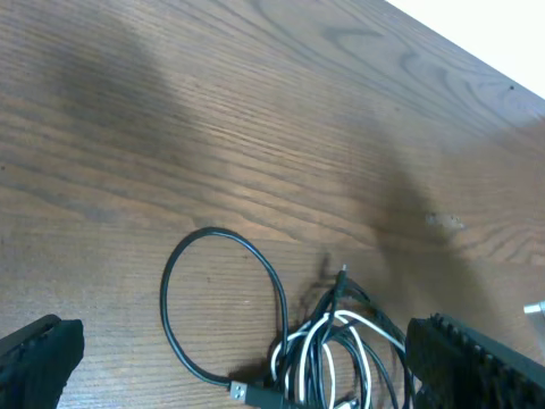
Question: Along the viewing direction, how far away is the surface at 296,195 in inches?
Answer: 13.9 inches

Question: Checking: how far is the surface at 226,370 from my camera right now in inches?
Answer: 10.8 inches

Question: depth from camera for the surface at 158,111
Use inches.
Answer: 11.3 inches

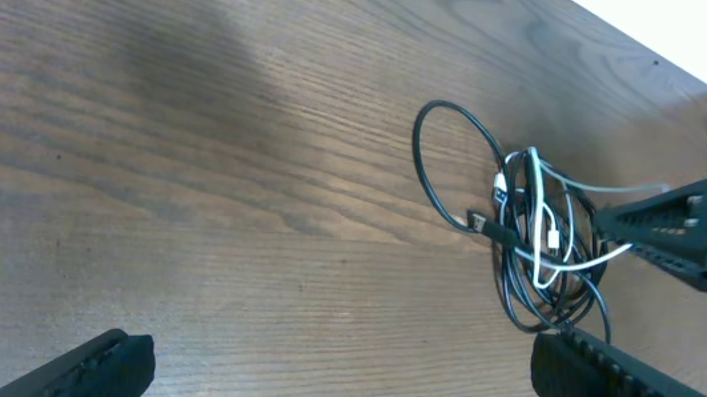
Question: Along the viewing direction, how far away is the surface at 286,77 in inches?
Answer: 12.3 inches

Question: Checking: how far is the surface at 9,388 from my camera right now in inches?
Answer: 2.5 inches

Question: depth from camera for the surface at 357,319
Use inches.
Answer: 11.9 inches

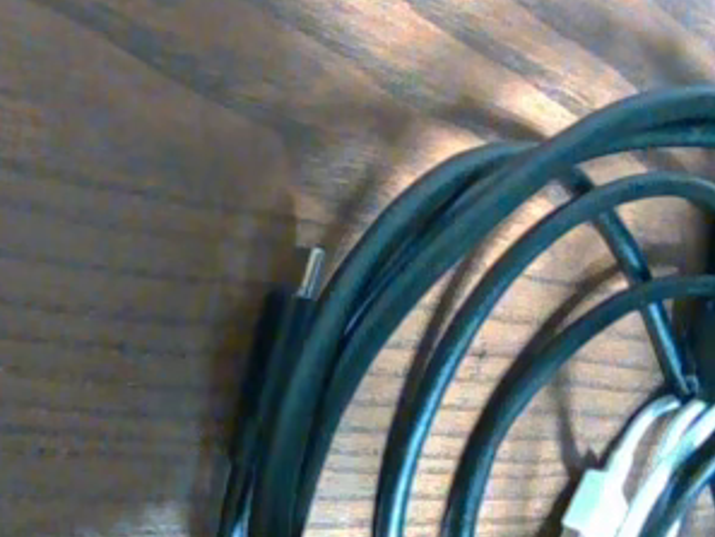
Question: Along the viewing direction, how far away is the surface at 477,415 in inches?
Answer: 5.7 inches

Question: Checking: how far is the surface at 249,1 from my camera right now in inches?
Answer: 4.3 inches

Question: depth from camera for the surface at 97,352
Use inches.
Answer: 3.9 inches

